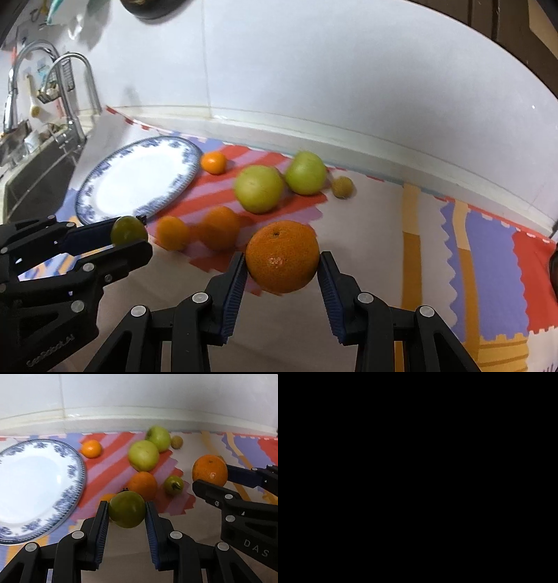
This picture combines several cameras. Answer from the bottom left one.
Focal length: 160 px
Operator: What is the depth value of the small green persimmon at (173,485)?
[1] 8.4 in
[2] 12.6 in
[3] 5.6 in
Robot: 1
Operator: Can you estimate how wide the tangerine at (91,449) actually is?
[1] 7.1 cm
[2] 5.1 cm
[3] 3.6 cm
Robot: 3
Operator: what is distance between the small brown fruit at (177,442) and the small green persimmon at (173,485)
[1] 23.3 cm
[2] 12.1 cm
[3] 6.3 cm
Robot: 2
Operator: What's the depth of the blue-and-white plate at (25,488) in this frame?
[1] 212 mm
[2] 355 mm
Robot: 1
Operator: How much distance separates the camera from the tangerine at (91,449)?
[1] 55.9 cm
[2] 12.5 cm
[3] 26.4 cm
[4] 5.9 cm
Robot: 3
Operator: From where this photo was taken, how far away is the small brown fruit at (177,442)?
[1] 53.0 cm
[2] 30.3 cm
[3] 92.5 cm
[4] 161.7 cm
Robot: 2
